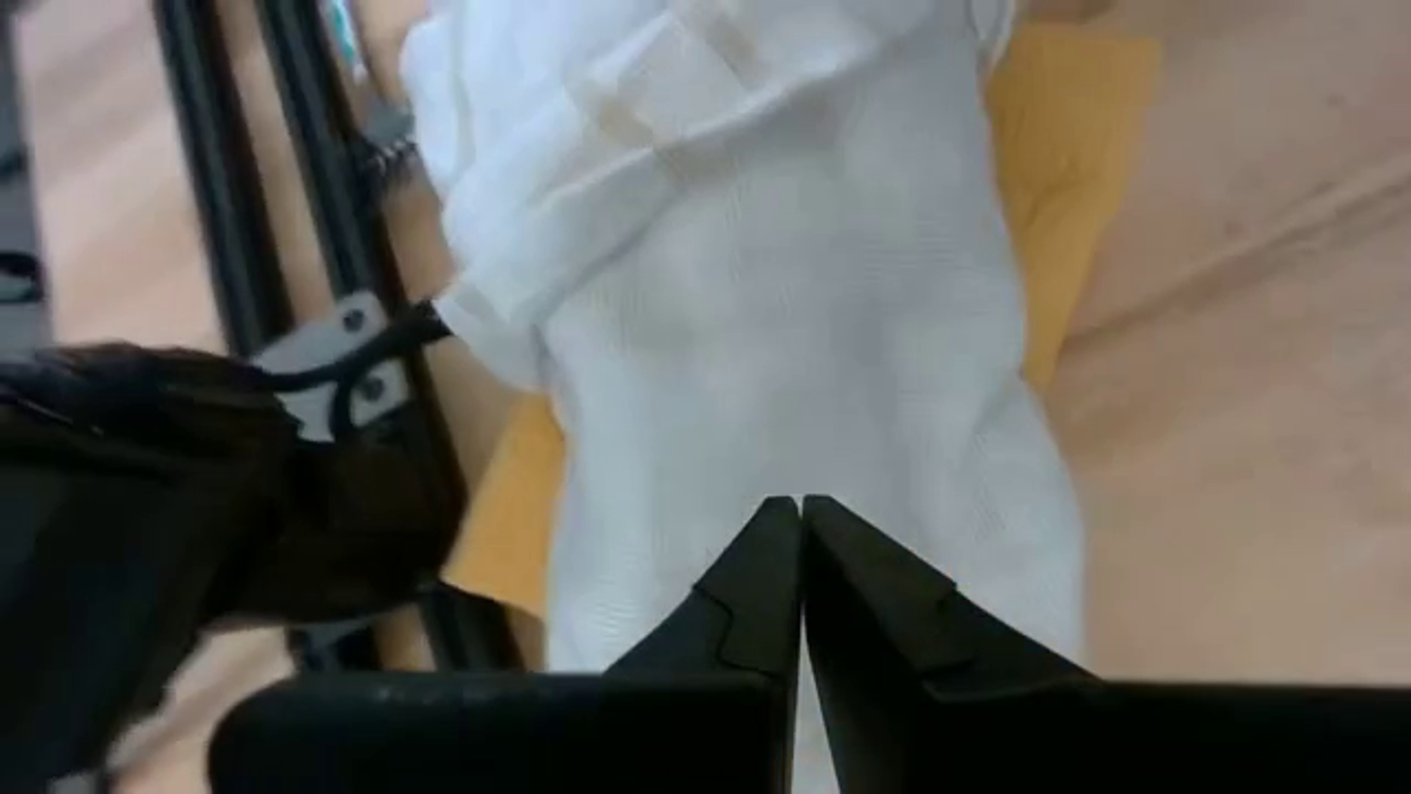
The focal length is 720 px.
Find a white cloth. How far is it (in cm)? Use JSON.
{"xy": [708, 162], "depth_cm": 13.7}
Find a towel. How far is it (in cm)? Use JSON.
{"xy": [1074, 76], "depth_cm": 19.8}
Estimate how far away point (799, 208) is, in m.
0.140
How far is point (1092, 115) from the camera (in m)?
0.199
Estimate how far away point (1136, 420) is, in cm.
20.5
